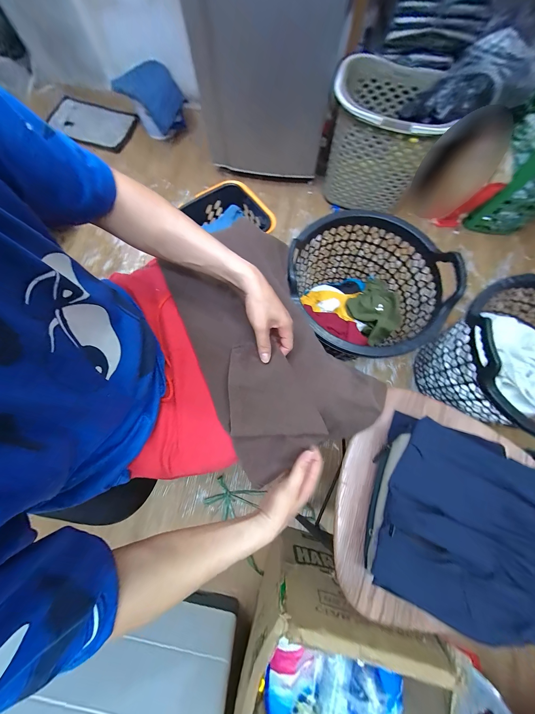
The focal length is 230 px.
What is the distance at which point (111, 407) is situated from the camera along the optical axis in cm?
29.3

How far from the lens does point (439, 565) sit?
1.060ft

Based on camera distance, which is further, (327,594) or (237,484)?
(237,484)

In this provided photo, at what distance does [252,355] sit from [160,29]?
1641 mm

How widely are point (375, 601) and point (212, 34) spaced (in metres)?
1.57

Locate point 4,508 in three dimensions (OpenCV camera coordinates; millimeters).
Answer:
(-180, 103, 155)

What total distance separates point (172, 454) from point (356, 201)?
49.02 inches

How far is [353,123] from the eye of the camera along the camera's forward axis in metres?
0.80

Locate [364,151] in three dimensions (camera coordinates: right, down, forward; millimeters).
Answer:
(374, -788, 868)

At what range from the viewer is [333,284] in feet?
3.14

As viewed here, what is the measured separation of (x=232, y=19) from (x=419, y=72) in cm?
66.2

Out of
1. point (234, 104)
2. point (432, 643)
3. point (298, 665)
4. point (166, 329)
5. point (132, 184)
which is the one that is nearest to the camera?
point (132, 184)

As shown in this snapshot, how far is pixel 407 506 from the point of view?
0.35 metres

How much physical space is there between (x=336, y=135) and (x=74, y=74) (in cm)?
149.6

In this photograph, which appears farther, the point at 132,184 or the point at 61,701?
the point at 61,701

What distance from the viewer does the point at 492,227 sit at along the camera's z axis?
1.07 m

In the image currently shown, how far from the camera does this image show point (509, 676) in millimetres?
740

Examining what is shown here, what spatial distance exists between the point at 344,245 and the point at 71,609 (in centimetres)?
95.4

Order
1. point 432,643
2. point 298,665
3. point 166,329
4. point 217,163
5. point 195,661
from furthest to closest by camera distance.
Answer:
point 217,163 → point 298,665 → point 195,661 → point 432,643 → point 166,329

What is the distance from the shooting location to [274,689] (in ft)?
1.83

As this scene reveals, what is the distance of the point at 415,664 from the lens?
1.338ft

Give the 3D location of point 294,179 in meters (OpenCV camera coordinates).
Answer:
(0.133, -0.873, 1.113)

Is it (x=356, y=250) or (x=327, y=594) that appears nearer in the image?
(x=327, y=594)
